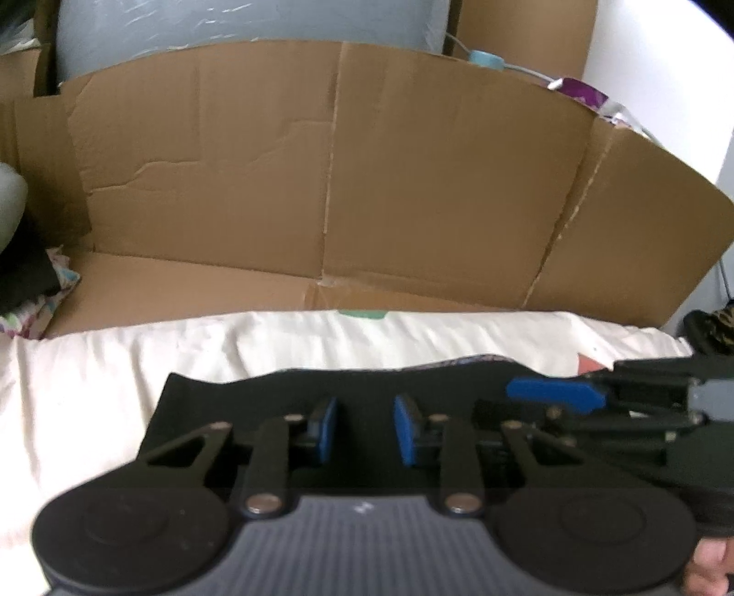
The depth of point (176, 448) is 8.0 cm.
Judging by eye, point (302, 581) is 3.9 cm from the camera.
The estimated depth of point (110, 184) from the camera is 26.4 cm.
Measured from the camera, the farther of point (608, 188) and point (249, 176) is point (249, 176).
Point (353, 351) is at a depth of 23.8 cm.
Measured from the camera, point (319, 310) is 26.7 cm away.
Measured in 3D, the distance from point (319, 310) to point (302, 581) is 23.5 cm.
